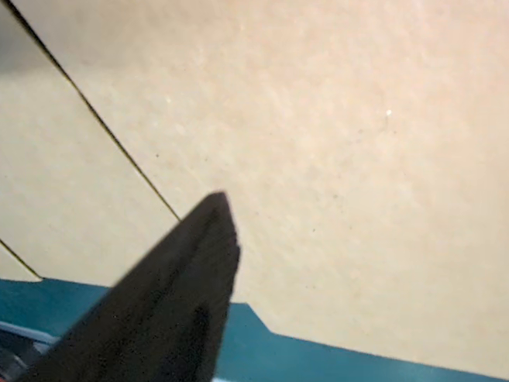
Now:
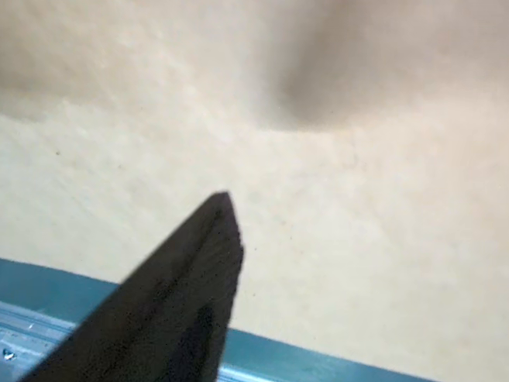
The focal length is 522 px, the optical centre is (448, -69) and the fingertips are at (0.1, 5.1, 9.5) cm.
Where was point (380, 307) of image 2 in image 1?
[420, 282]
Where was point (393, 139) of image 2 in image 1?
[414, 100]
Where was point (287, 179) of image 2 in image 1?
[337, 149]
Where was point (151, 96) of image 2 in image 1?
[234, 83]
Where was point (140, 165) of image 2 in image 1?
[222, 154]
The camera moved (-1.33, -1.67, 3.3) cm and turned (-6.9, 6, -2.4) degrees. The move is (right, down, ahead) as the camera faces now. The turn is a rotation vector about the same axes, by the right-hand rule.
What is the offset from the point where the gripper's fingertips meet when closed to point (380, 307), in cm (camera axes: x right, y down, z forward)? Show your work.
Same point in image 1: (420, 282)
Lens distortion: small
Corrected for the turn = (420, 282) rotated by (6.9, -6, 2.4) degrees = (356, 198)
Disparity in y = 198 - 307 = -109 px
Pixels from centre = 198 - (-69) = 267 px
Depth = (focal length * move down - pixels from centre * move ahead) / disparity = (522 * (-1.67) - 267 * 3.3) / (-109) = (-871.74 - 881.1) / (-109) = -1752.84 / (-109) = 16.1 cm
Right of the camera ≈ -2.1 cm
Down from the camera ≈ 10.8 cm
From the fingertips = (right, down, depth) - fingertips = (-2.1, 10.8, 16.1) - (0.1, 5.1, 9.5) = (-2.2, 5.7, 6.6) cm
If I closed now, would that point be between the fingertips? no
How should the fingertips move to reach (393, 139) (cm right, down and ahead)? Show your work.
Same point in image 1: (414, 100)
Lens distortion: small
Corrected for the turn = (414, 100) rotated by (6.9, -6, 2.4) degrees = (355, 32)
Disparity in y = 32 - 139 = -107 px
Pixels from centre = 32 - (-69) = 101 px
Depth = (focal length * move down - pixels from centre * move ahead) / disparity = (522 * (-1.67) - 101 * 3.3) / (-107) = (-871.74 - 333.3) / (-107) = -1205.04 / (-107) = 11.3 cm
Right of the camera ≈ -1.2 cm
Down from the camera ≈ 4.2 cm
From the fingertips = (right, down, depth) - fingertips = (-1.2, 4.2, 11.3) - (0.1, 5.1, 9.5) = (-1.3, -0.9, 1.8) cm
If I closed now, would that point be between the fingertips? no
